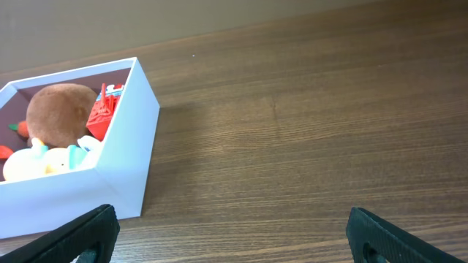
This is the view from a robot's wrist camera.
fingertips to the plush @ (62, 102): 11.7 in
